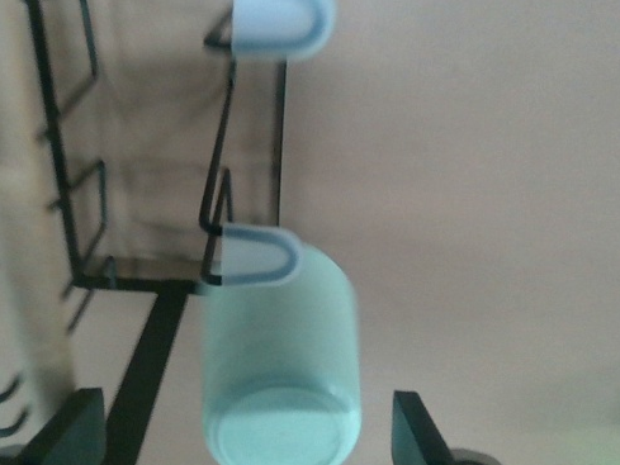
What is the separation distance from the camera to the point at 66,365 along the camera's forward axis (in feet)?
0.44

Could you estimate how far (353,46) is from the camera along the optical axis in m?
0.26

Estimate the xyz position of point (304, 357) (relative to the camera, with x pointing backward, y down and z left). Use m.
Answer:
(-0.213, 0.054, 0.002)

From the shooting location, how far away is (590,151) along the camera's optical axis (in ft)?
0.96

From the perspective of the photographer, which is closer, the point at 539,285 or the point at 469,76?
the point at 469,76

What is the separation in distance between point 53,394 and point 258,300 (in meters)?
0.12

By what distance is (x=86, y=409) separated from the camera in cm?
13.5

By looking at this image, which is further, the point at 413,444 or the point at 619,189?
the point at 619,189

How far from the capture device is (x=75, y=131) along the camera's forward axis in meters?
0.27

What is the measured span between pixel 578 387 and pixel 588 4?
0.896ft

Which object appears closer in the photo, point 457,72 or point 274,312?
point 274,312

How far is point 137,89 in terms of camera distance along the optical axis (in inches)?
10.23

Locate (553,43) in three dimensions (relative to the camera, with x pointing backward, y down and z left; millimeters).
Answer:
(-261, -100, -128)

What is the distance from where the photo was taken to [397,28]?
0.25 meters

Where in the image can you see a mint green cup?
[283, 374]

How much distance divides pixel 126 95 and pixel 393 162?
15.5cm

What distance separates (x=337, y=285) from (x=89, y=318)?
17.4cm

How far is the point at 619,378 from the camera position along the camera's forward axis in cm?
37.9
